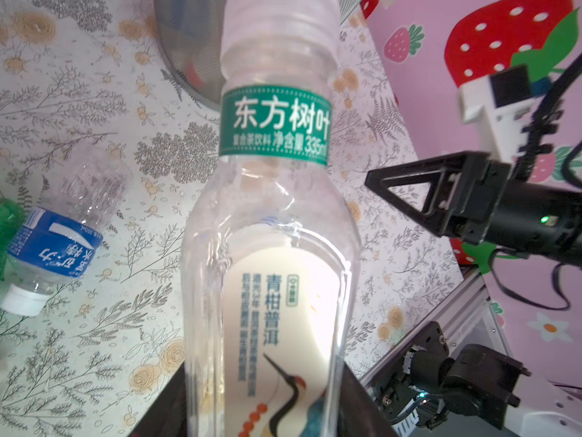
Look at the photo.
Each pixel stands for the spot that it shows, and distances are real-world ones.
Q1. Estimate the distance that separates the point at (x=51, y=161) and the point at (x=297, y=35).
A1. The distance separating the point at (x=51, y=161) and the point at (x=297, y=35) is roughly 0.336 m.

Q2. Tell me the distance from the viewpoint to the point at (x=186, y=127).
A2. Looking through the camera, the point at (x=186, y=127) is about 0.344 m away.

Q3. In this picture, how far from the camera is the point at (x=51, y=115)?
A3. The depth of the point at (x=51, y=115) is 0.265 m.

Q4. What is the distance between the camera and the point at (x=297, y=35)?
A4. From the lens, the point at (x=297, y=35) is about 0.070 m away.

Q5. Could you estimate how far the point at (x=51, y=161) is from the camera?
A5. The point at (x=51, y=161) lies at roughly 0.257 m from the camera.

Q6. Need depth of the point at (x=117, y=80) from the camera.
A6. The point at (x=117, y=80) is at a depth of 0.309 m.

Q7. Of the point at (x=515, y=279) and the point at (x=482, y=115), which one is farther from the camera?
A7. Comparing how far the point at (x=482, y=115) and the point at (x=515, y=279) are from the camera, the farther is the point at (x=515, y=279).

